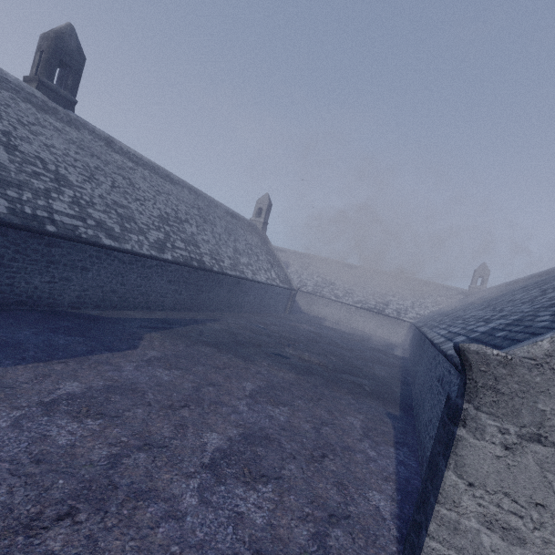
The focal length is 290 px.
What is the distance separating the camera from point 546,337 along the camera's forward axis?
135 inches

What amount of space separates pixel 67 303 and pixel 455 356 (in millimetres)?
13160

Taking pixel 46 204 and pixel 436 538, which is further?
pixel 46 204

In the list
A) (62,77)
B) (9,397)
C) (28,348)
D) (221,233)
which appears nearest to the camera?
(9,397)

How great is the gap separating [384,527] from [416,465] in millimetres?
2916

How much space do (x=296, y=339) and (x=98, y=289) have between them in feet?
38.4

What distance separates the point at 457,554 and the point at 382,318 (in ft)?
119

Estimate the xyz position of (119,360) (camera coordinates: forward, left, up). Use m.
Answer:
(8.21, 4.51, -2.38)

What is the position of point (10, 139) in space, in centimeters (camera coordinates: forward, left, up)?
(1111, 1026, 527)

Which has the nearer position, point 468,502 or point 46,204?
point 468,502

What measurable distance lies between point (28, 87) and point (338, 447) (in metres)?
19.8

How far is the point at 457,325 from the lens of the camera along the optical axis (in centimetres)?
1098

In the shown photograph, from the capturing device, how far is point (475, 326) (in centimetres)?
879

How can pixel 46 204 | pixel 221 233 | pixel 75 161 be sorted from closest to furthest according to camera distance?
1. pixel 46 204
2. pixel 75 161
3. pixel 221 233

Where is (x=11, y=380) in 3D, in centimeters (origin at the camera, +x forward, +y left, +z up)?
(580, 542, -210)

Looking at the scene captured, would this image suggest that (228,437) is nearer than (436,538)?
No

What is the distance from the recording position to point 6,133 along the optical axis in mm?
11149

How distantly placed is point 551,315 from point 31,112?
19.9 m

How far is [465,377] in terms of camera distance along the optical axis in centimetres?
367

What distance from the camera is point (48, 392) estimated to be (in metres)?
5.77

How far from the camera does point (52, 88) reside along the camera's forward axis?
47.9 ft

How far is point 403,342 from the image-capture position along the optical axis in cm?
3656

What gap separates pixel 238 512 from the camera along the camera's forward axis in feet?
13.8
